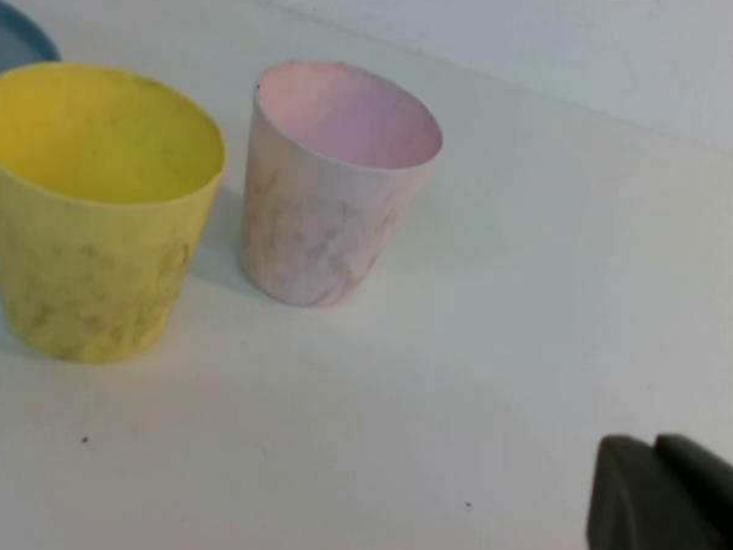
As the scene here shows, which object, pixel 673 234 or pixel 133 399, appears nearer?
pixel 133 399

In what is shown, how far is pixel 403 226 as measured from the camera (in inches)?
18.47

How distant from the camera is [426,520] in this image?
31.5 cm

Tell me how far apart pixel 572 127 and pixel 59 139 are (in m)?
0.476

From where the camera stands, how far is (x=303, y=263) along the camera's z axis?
360 mm

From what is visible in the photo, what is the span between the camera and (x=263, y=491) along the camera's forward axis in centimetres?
30.0

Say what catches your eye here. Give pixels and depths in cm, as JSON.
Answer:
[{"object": "yellow cup", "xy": [89, 215], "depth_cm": 24.3}, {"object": "pink cup", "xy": [326, 183], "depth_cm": 31.3}]

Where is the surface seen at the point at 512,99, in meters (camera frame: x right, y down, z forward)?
(0.129, -0.155, 0.666)

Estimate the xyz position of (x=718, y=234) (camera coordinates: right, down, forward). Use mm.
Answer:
(277, -32, 594)

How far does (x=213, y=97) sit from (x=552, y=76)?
330 mm

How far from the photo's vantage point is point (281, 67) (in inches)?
13.27

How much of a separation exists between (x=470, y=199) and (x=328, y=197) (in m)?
0.218

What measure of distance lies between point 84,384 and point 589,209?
0.390m

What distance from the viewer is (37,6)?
53.2 centimetres

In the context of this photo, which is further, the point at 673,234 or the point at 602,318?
the point at 673,234

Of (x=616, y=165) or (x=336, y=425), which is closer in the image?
(x=336, y=425)

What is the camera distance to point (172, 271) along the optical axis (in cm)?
29.1

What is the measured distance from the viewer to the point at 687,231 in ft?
1.906
